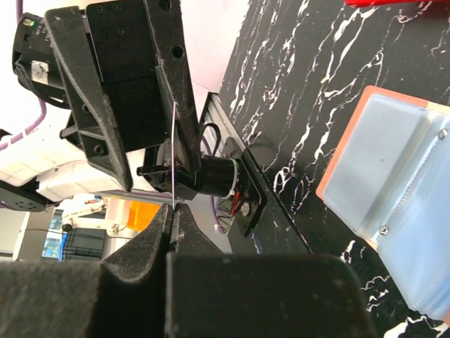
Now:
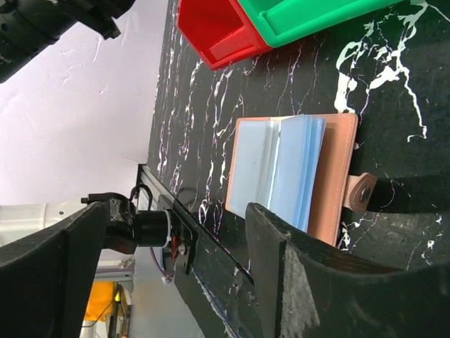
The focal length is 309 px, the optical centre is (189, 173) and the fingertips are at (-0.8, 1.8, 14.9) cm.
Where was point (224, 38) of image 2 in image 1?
out of view
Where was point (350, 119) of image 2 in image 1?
out of view
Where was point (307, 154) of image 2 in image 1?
out of view
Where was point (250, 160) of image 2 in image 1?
[376, 153]
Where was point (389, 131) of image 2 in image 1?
out of view
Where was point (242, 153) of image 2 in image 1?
[365, 140]
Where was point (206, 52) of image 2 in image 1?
out of view
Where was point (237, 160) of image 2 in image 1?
[352, 144]
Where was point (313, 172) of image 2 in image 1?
out of view
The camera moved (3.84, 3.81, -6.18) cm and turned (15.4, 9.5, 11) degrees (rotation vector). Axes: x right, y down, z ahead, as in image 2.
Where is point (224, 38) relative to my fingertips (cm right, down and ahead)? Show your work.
Match in image 1: out of view, so can't triangulate
Depth by eye ~ 30.8 cm
Right of the camera = (x - centre x) * depth / focal length = (224 - 189) * 30.8 / 309 = 3.5 cm
Down from the camera = (y - centre y) * depth / focal length = (38 - 173) * 30.8 / 309 = -13.5 cm
From the fingertips = (right, down, depth) - fingertips = (3.5, -13.5, 30.8) - (-0.8, 1.8, 14.9) = (4.3, -15.3, 15.9) cm
Would the fingertips close on that exact spot? no
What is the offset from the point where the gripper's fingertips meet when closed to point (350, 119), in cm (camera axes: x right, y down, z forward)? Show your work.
Match in image 1: out of view, so can't triangulate
Depth by eye ~ 20.2 cm
Right of the camera = (x - centre x) * depth / focal length = (350 - 189) * 20.2 / 309 = 10.5 cm
Down from the camera = (y - centre y) * depth / focal length = (119 - 173) * 20.2 / 309 = -3.5 cm
From the fingertips = (right, down, depth) - fingertips = (10.5, -3.5, 20.2) - (-0.8, 1.8, 14.9) = (11.3, -5.3, 5.3) cm
Would the fingertips close on that exact spot? no
